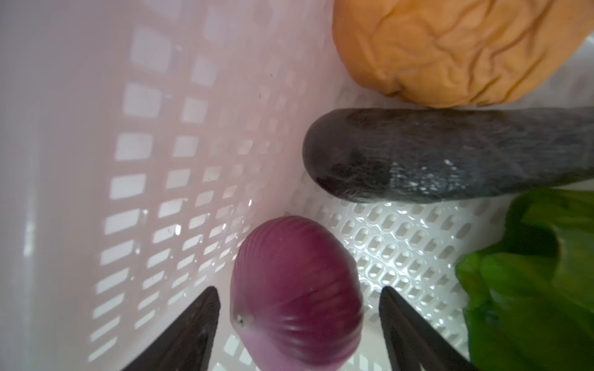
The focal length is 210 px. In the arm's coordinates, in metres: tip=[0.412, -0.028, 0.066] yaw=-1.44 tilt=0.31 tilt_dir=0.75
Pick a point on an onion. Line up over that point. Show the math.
Onion: pixel (295, 290)
Spot straight below the gripper: (297, 302)
Error right in the picture ≈ 0.002 m
Error up in the picture ≈ 0.013 m
Picture right, in the arm's axes = (cos(yaw), sin(yaw)) = (cos(-1.44), sin(-1.44)) = (0.130, -0.991)
Picture up, in the arm's axes = (-sin(yaw), cos(yaw)) = (0.991, 0.130)
Move = error right × picture right + error up × picture up = 0.002 × (0.130, -0.991) + 0.013 × (0.991, 0.130) = (0.013, 0.000) m
Target = tip + move = (0.412, -0.028) + (0.013, 0.000) = (0.425, -0.028) m
Length of the move = √(0.013² + 0.000²) = 0.013 m
Already lined up (within 0.02 m)? 0.013 < 0.02, so yes
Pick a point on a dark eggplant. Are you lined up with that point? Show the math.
Dark eggplant: pixel (425, 156)
Spot straight below the gripper: (297, 302)
Error right in the picture ≈ 0.048 m
Error up in the picture ≈ 0.062 m
Picture right, in the arm's axes = (cos(yaw), sin(yaw)) = (cos(-1.44), sin(-1.44)) = (0.130, -0.991)
Picture up, in the arm's axes = (-sin(yaw), cos(yaw)) = (0.991, 0.130)
Move = error right × picture right + error up × picture up = 0.048 × (0.130, -0.991) + 0.062 × (0.991, 0.130) = (0.068, -0.040) m
Target = tip + move = (0.412, -0.028) + (0.068, -0.040) = (0.480, -0.068) m
Length of the move = √(0.068² + (-0.040)²) = 0.079 m
Lined up (within 0.02 m)? 0.079 ≥ 0.02, so no
